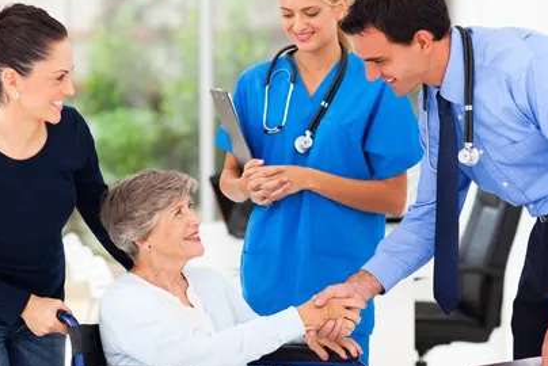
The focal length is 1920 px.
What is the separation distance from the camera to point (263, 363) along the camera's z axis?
381 cm

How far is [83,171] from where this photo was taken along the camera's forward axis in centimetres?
388

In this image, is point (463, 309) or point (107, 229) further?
point (463, 309)

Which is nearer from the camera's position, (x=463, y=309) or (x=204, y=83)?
(x=463, y=309)

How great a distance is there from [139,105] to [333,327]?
22.5 feet

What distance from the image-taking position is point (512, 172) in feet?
11.6

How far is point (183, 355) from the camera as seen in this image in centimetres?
363

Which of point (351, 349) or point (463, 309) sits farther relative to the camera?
point (463, 309)

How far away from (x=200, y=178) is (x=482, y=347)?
2485mm

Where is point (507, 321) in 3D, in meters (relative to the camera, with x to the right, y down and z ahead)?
(1.03, 0.61, 8.45)

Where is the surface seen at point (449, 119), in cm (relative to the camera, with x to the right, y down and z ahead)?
(33, -12, 358)

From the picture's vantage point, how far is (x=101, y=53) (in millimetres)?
10519

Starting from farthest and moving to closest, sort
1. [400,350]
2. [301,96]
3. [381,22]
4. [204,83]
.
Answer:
[204,83]
[400,350]
[301,96]
[381,22]

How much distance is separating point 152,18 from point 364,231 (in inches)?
249

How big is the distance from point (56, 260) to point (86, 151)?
0.78 feet

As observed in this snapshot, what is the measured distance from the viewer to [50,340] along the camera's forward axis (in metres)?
3.83

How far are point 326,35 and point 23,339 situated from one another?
1.00 meters

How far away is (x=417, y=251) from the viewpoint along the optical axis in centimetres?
401

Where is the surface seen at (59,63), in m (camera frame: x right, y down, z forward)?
(-0.40, -0.22, 3.57)

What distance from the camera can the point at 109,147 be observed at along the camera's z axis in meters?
10.6

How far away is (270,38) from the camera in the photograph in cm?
1058

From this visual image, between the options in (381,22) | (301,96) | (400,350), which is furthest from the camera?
(400,350)

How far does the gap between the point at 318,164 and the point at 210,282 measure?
428mm
